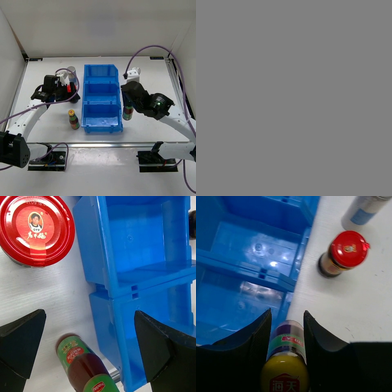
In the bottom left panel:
Which side would I find the red-capped bottle located at (33, 230) on relative to my fingers, left or right?
Left.
What is the forward (approach-axis) distance from the jaw tips to the red-capped bottle located at (33, 230)? Use cm.
4.1 cm.
